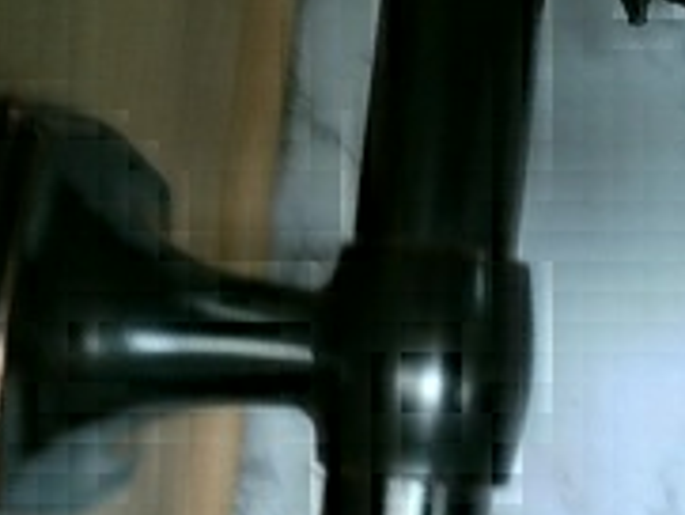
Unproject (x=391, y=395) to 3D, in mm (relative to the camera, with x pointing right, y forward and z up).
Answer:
(6, 133, -16)

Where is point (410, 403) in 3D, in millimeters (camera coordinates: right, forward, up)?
(8, 133, -17)

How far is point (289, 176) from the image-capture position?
0.755 ft

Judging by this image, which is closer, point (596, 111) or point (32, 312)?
point (32, 312)

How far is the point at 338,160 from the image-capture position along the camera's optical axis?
0.23 meters

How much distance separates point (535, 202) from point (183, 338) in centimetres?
10.0

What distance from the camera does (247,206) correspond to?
218 mm

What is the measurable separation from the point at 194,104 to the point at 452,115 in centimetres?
6.2

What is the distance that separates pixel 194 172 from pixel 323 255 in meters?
0.04

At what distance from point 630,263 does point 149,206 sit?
0.325ft

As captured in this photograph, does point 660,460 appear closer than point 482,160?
No

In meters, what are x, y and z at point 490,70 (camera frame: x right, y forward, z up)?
(0.018, 0.140, 0.023)

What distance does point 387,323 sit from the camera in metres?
0.13

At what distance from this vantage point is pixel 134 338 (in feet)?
0.45

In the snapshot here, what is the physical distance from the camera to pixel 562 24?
0.721 feet

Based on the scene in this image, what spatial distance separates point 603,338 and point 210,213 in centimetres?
7.6

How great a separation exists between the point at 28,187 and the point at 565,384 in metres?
0.12

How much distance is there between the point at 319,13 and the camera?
0.23 metres

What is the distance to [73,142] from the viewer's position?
137mm

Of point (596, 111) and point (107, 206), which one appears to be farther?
point (596, 111)

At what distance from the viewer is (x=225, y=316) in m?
0.14
